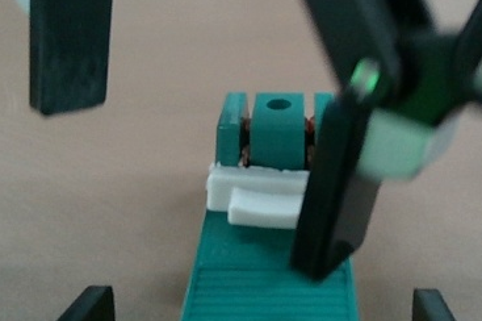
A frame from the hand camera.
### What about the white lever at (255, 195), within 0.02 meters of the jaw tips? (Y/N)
N

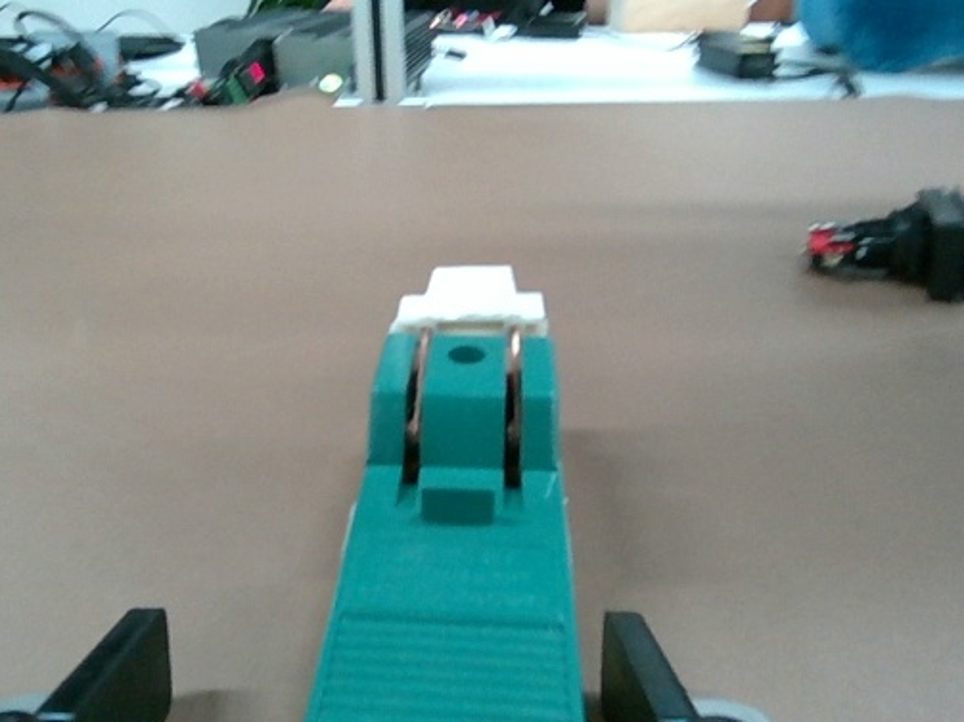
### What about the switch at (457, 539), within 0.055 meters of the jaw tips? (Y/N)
Y

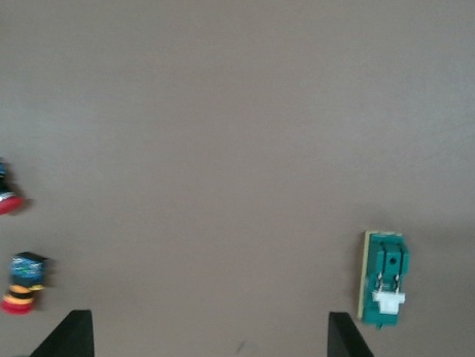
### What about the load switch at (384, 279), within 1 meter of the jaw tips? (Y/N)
Y

